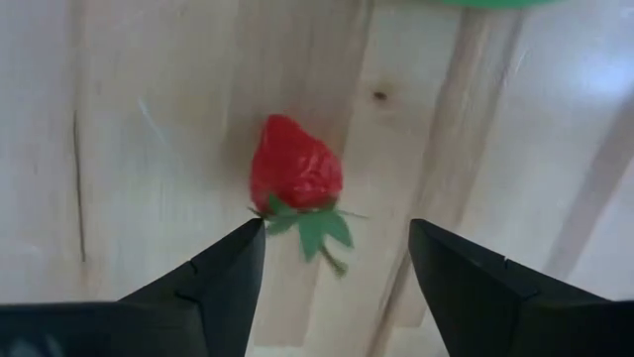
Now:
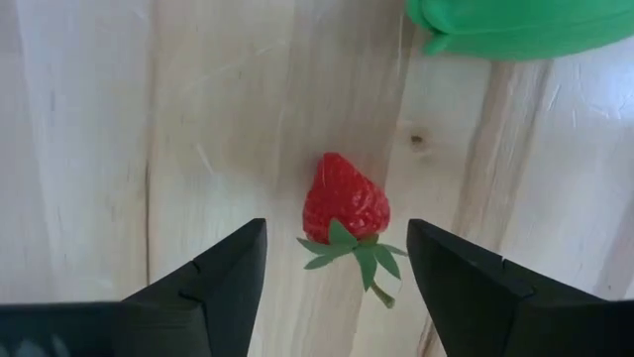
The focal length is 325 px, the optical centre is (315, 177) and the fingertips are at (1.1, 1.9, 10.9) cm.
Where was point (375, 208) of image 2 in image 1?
[322, 169]
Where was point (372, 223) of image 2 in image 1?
[320, 186]
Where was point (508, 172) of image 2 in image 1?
[474, 134]
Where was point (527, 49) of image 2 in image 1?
out of view
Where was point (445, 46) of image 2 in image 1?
out of view
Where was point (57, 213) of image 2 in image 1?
out of view
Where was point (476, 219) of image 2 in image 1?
[441, 183]
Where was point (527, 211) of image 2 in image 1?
[491, 176]
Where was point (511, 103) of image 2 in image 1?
[480, 60]
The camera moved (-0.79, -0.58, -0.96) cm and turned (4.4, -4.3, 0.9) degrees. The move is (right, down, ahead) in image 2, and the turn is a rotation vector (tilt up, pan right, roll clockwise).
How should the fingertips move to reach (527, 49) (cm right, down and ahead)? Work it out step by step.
In image 1: out of view, so can't triangulate
Depth by eye ≈ 8.9 cm
Right of the camera = (x − centre x) × depth ÷ focal length = (527 − 315) × 8.9 ÷ 325 = 5.8 cm
Down from the camera = (y − centre y) × depth ÷ focal length = (49 − 177) × 8.9 ÷ 325 = -3.5 cm
From the fingertips = (right, down, depth) − fingertips = (5.8, -3.5, 8.9) − (1.1, 1.9, 10.9) = (4.7, -5.4, -2.0) cm
If I closed now, would that point be between the fingertips? no
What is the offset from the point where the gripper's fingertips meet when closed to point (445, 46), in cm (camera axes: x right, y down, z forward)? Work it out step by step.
In image 1: out of view, so can't triangulate
Depth by eye ≈ 9.3 cm
Right of the camera = (x − centre x) × depth ÷ focal length = (445 − 315) × 9.3 ÷ 325 = 3.7 cm
Down from the camera = (y − centre y) × depth ÷ focal length = (46 − 177) × 9.3 ÷ 325 = -3.7 cm
From the fingertips = (right, down, depth) − fingertips = (3.7, -3.7, 9.3) − (1.1, 1.9, 10.9) = (2.6, -5.6, -1.6) cm
If I closed now, would that point be between the fingertips? no
